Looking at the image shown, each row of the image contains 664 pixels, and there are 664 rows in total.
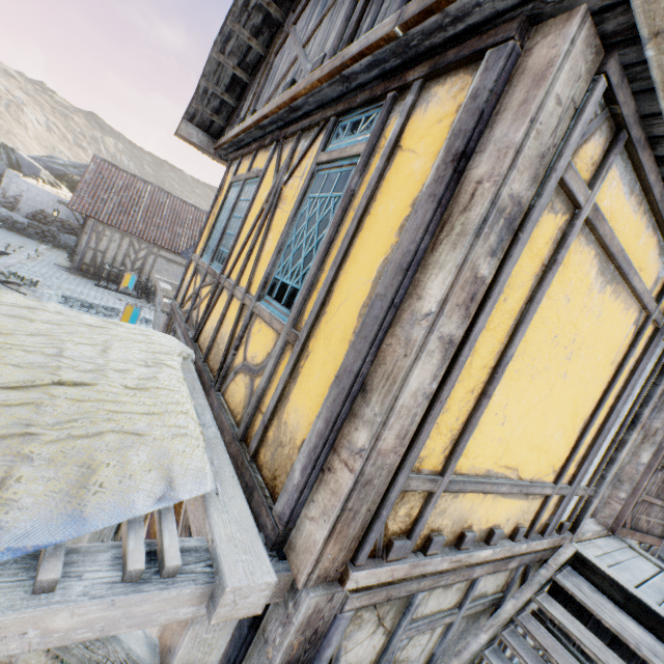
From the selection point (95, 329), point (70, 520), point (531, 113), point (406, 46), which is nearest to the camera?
point (70, 520)

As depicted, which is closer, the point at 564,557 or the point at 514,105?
the point at 514,105

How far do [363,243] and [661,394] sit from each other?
5.05 meters

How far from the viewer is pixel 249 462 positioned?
227 centimetres

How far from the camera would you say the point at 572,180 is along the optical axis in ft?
5.47

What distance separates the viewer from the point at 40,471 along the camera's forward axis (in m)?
1.48

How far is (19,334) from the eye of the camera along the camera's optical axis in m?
2.51

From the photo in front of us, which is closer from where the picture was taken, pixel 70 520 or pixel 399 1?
pixel 70 520

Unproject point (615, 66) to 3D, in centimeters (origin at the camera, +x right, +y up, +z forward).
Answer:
(131, 123, 154)

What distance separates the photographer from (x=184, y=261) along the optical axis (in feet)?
64.5

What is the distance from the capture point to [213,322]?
157 inches

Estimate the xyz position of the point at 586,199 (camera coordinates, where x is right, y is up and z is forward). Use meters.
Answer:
(1.37, 0.71, 1.79)

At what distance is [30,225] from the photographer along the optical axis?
66.8 feet

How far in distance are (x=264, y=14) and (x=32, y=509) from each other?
19.7 ft

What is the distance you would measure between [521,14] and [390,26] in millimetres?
761

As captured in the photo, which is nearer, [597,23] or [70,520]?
[70,520]

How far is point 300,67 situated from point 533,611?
6.15 metres

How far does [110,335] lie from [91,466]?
1938mm

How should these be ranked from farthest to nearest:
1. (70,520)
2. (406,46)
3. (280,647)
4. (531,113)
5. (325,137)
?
(325,137), (406,46), (280,647), (531,113), (70,520)

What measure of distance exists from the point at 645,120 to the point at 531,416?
184cm

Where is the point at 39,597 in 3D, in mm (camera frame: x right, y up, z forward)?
(-1028, -933, 1169)

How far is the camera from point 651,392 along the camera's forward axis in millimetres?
3531

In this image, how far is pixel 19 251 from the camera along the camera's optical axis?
53.4ft
